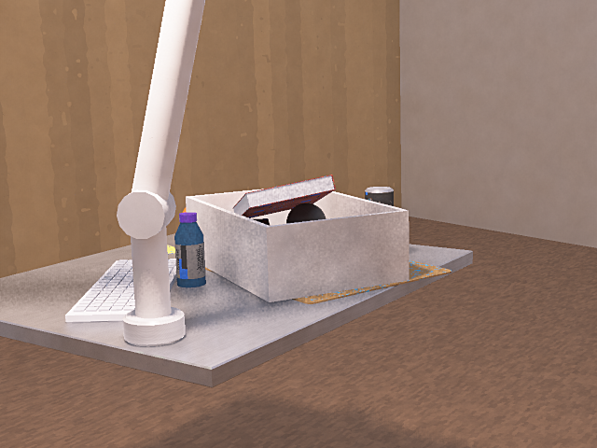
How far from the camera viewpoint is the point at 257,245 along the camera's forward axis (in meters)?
1.44

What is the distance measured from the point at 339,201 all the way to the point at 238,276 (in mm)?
285

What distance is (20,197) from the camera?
449.6cm

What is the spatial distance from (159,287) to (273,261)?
0.775 ft

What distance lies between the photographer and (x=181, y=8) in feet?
3.79

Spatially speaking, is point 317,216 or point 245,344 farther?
point 317,216

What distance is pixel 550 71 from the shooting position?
5.03 m

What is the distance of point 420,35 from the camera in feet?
18.96

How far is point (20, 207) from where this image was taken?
14.782ft

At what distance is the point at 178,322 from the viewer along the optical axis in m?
1.24

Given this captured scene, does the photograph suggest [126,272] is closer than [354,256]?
No

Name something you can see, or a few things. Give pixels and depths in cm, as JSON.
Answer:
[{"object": "bottle", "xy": [189, 252], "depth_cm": 152.7}]

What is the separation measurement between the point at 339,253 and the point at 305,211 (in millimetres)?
199

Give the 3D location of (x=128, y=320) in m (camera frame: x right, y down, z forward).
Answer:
(-0.232, 0.132, 1.236)

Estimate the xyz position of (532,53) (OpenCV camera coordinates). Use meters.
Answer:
(1.320, -0.962, 5.117)

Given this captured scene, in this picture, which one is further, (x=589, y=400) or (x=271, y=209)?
(x=589, y=400)

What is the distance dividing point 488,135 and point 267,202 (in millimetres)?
4132

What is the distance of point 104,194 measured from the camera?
4773 millimetres
